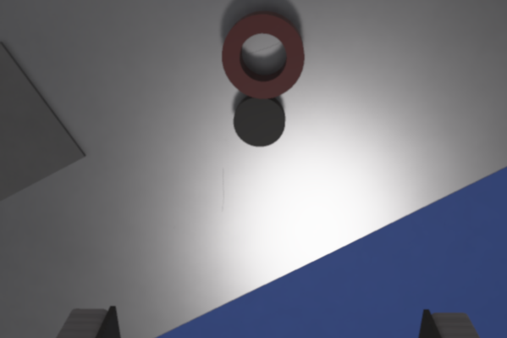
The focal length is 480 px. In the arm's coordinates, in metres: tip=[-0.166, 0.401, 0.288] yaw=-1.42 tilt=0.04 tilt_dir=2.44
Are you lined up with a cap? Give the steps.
Cap: at (259, 121)
Spot straight below the gripper: (283, 63)
Error right in the picture ≈ -0.016 m
Error up in the picture ≈ -0.040 m
Picture right, in the arm's axes = (cos(yaw), sin(yaw)) = (cos(-1.42), sin(-1.42)) = (0.150, -0.989)
Picture up, in the arm's axes = (-sin(yaw), cos(yaw)) = (0.989, 0.150)
Move = error right · picture right + error up · picture up = -0.016 · (0.150, -0.989) + (-0.040) · (0.989, 0.150) = (-0.042, 0.010) m
Goal = tip + move = (-0.166, 0.401) + (-0.042, 0.010) = (-0.208, 0.411) m
Length of the move = √((-0.042)² + 0.010²) = 0.043 m
Lined up (within 0.02 m)? 0.043 ≥ 0.02, so no
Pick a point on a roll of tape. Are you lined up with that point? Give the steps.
Roll of tape: at (254, 80)
Spot straight below the gripper: (283, 63)
Error right in the picture ≈ -0.019 m
Error up in the picture ≈ -0.007 m
Picture right, in the arm's axes = (cos(yaw), sin(yaw)) = (cos(-1.42), sin(-1.42)) = (0.150, -0.989)
Picture up, in the arm's axes = (-sin(yaw), cos(yaw)) = (0.989, 0.150)
Move = error right · picture right + error up · picture up = -0.019 · (0.150, -0.989) + (-0.007) · (0.989, 0.150) = (-0.010, 0.018) m
Goal = tip + move = (-0.166, 0.401) + (-0.010, 0.018) = (-0.176, 0.419) m
Length of the move = √((-0.010)² + 0.018²) = 0.021 m
Lined up (within 0.02 m)? 0.021 ≥ 0.02, so no
